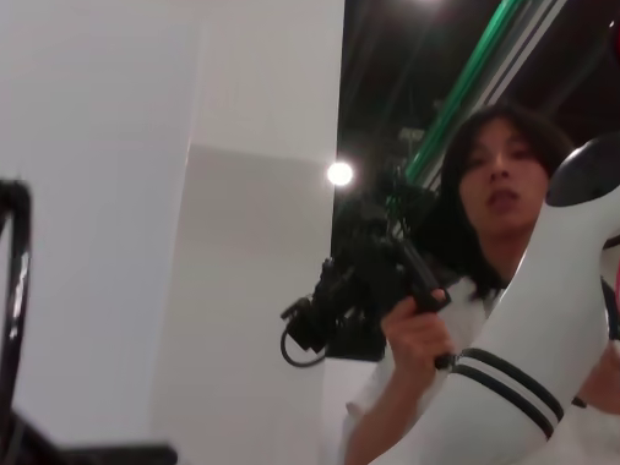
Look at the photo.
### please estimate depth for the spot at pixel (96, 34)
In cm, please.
Looks like 95.6 cm.

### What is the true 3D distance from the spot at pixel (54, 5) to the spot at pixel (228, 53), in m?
About 1.329 m, straight-line.

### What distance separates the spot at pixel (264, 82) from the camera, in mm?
2245 mm.

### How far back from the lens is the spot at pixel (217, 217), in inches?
Estimated at 79.9 in.

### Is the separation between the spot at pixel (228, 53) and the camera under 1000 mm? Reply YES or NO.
NO

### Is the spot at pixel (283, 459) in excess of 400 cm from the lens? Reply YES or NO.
NO

